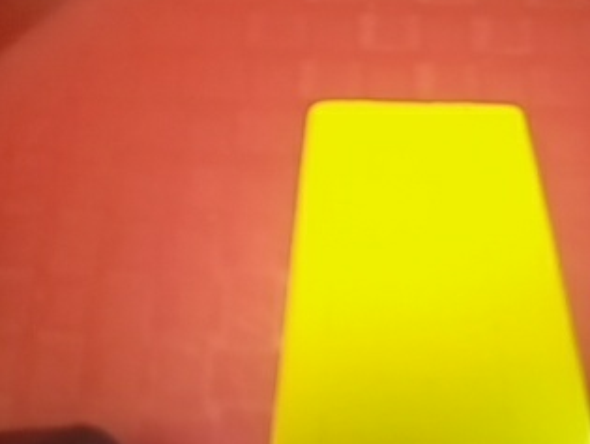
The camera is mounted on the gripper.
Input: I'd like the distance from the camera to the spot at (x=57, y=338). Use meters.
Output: Approx. 0.091 m.
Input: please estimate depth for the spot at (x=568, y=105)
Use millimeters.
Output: Approx. 93 mm.
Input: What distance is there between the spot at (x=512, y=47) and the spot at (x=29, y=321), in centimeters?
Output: Approx. 8.5 cm.
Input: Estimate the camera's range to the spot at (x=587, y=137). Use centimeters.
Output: Approx. 9.1 cm.
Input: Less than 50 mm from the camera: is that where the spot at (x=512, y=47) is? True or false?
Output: False.
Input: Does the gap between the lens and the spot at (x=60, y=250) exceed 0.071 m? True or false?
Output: True.
